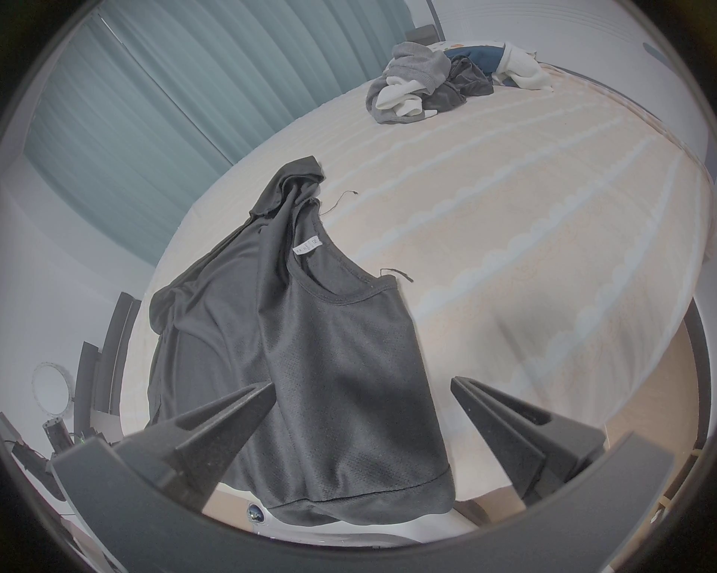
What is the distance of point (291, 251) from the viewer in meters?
0.21

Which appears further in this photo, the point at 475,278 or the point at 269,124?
the point at 269,124

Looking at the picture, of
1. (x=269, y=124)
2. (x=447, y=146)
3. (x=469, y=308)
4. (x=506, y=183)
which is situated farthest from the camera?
(x=269, y=124)

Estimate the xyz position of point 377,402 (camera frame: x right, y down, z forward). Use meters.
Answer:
(0.012, 0.071, 0.108)

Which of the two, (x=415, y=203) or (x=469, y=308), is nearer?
(x=469, y=308)

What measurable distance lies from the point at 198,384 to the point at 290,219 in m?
0.26

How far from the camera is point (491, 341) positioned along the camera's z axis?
108 millimetres

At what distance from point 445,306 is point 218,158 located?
1814mm

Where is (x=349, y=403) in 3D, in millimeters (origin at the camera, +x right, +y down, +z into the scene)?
(-6, 76, 115)

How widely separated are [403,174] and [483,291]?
171 millimetres

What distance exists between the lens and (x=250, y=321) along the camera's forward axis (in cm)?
19.9

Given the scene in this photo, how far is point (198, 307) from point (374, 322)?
0.32 m

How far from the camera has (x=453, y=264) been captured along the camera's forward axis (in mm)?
142

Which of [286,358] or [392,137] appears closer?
[286,358]

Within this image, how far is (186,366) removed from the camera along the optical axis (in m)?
0.22

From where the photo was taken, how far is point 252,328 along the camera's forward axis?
19.3 centimetres

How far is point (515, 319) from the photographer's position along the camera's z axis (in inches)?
4.18

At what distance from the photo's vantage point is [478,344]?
0.362ft

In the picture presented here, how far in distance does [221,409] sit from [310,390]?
0.08 m

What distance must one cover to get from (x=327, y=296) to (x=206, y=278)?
291 mm

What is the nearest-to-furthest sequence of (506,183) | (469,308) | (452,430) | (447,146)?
(452,430) → (469,308) → (506,183) → (447,146)

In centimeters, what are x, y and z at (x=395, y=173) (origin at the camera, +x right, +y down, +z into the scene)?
(4.7, -14.5, 22.3)

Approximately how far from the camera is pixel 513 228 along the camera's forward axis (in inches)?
5.20
